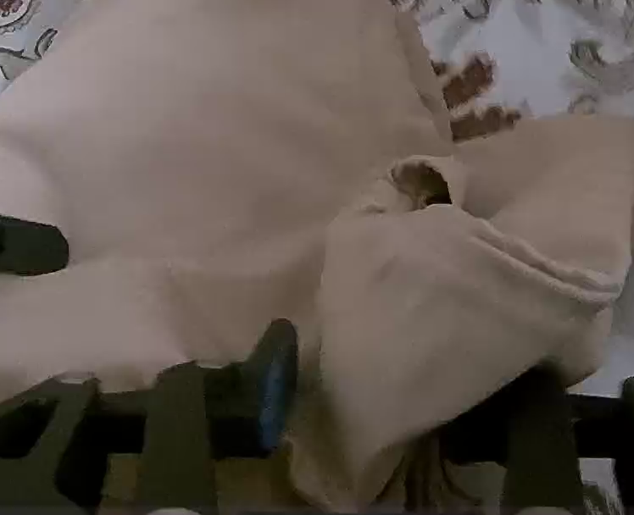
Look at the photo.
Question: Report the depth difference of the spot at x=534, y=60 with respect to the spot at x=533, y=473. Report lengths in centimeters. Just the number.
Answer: 23.7

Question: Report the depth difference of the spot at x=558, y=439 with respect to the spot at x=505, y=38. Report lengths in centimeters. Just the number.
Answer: -25.3

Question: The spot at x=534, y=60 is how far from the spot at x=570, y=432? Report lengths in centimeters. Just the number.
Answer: 27.4

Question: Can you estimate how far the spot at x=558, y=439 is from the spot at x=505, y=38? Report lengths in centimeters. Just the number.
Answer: 30.1

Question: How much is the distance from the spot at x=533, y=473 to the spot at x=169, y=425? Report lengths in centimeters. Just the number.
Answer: 4.5

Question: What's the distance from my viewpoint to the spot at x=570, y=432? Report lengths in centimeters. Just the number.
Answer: 7.5

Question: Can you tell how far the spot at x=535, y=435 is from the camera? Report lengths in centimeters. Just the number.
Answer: 7.6

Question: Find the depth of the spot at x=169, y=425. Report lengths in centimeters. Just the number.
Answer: 7.9

